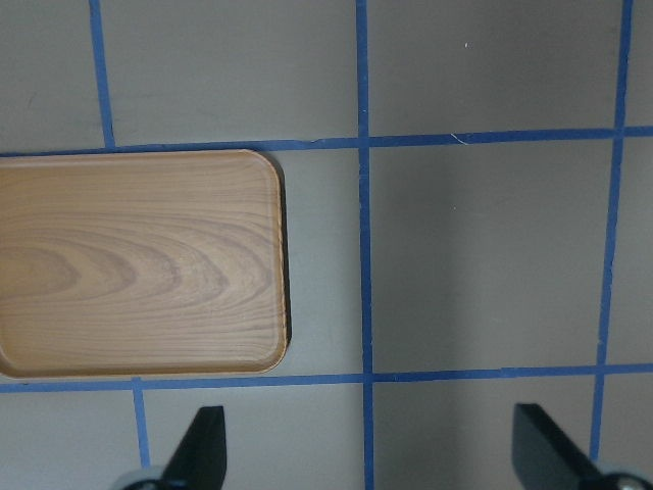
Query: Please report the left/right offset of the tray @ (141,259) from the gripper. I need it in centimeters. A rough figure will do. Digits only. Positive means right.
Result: -20
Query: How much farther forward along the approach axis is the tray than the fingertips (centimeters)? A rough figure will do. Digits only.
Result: 31
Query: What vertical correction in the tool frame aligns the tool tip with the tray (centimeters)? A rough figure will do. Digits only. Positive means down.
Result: -1
